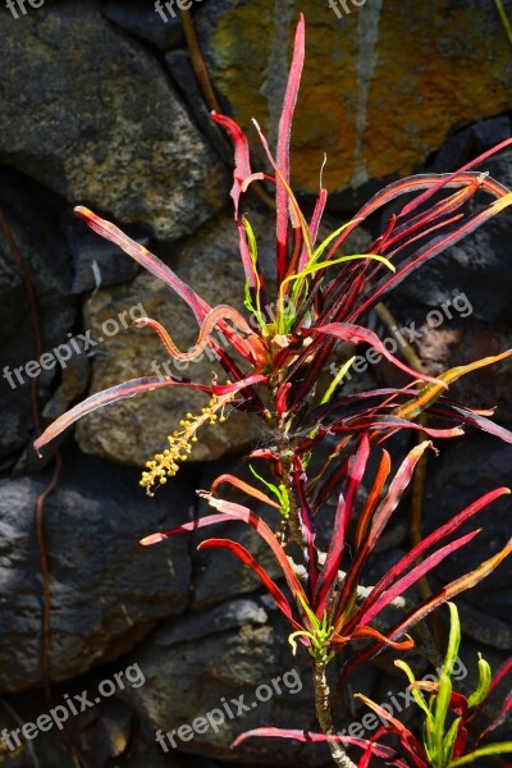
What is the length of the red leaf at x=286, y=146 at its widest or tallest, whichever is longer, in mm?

About 212 millimeters.

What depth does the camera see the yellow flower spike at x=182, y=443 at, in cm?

About 106.1 centimeters.

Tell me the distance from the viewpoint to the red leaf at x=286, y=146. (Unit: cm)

About 115.0 centimeters.

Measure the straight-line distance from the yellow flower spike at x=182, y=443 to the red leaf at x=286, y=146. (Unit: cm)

About 25.7 centimeters.

